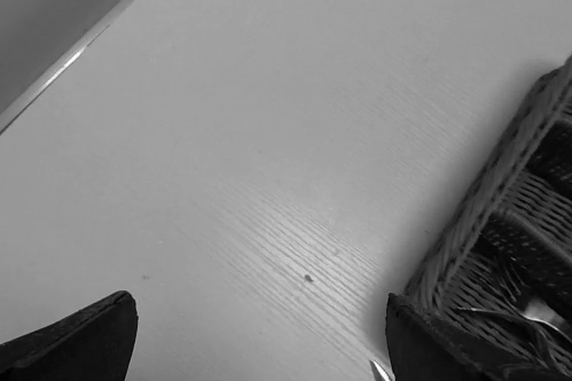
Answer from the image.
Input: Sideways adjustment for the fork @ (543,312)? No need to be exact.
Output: 0.20 meters right.
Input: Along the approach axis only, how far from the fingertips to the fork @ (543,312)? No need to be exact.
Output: Approx. 0.10 meters.
